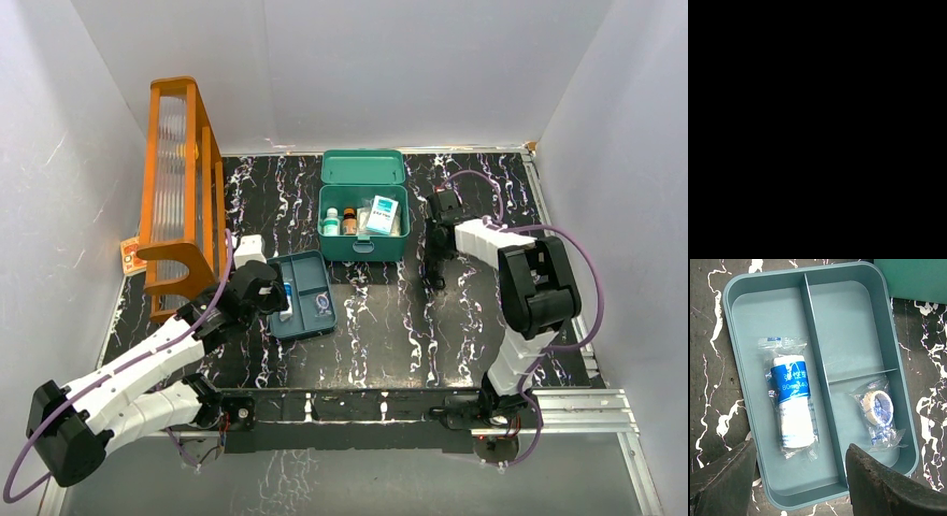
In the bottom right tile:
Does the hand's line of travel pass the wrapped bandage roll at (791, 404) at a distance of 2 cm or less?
No.
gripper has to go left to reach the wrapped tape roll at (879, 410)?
No.
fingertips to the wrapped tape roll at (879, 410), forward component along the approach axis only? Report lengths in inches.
4 in.
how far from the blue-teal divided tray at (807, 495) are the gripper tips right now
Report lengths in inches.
5 in.
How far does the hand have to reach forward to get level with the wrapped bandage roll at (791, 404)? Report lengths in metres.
0.08 m.
